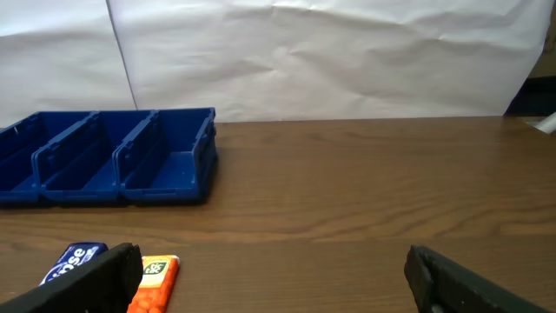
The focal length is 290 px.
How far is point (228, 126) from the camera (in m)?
0.597
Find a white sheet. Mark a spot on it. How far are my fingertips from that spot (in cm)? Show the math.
Where the fingertips would meet: pixel (277, 246), depth ≈ 9.9 cm
White sheet: pixel (269, 60), depth ≈ 54.3 cm
Forward = object depth - fingertip depth = 54.3 - 9.9 = 44.4 cm
Right of the fingertips ≈ -1.3 cm
Down from the fingertips ≈ -21.9 cm
Total distance = sqrt(forward^2 + right^2 + down^2) = sqrt(44.4^2 + (-1.3)^2 + (-21.9)^2) = 49.5 cm
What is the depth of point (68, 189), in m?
0.387
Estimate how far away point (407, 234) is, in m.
0.330
